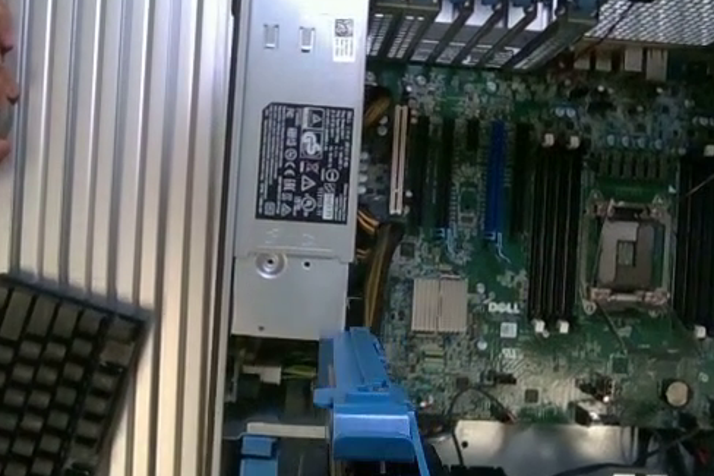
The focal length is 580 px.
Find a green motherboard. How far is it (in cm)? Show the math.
Location: (486, 199)
Opposite edges: (538, 421), (551, 74)
Span in pixels = √((551 − 538)² + (421 − 74)²) = 347 px
Real span ≈ 28.8 cm
Distance from the camera = focal length × real span ÷ span in pixels = 580 × 28.8 ÷ 347 = 48.1 cm
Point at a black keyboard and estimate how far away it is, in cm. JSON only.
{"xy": [21, 445], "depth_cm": 43.8}
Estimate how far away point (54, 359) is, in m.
0.443
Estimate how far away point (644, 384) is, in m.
0.481
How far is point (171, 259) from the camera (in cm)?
47.7
